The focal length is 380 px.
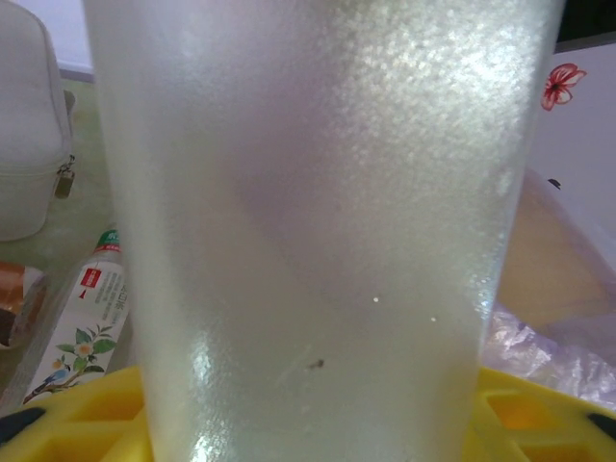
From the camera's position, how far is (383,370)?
0.189 feet

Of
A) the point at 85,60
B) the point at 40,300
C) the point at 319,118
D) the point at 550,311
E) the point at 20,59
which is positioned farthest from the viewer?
the point at 85,60

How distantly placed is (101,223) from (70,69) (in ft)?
0.924

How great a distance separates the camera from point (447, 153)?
2.04 inches

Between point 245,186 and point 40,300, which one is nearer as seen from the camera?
point 245,186

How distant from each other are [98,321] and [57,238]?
13.7 cm

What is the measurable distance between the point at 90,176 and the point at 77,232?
8.6cm

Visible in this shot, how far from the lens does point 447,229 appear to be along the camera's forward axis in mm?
55

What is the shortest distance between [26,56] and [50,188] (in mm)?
153

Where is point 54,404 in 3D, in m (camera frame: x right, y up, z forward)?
(-0.045, -0.031, 0.067)

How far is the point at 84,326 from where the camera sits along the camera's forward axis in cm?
26.9

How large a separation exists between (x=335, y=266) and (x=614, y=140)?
0.678 m

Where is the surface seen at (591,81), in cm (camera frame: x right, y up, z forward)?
(42.0, 22.1, 55.5)

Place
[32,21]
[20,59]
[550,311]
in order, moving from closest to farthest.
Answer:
1. [550,311]
2. [20,59]
3. [32,21]

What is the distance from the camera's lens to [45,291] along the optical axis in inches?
11.34

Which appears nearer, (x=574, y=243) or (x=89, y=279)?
(x=574, y=243)

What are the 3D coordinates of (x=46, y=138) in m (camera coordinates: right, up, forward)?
(-0.220, 0.078, 0.315)

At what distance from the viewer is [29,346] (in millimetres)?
265

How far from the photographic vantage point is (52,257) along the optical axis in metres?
0.349

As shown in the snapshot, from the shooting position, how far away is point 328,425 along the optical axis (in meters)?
0.059

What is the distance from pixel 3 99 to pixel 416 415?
40.4cm

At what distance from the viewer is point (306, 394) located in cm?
5.7

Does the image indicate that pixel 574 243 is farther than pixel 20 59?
No
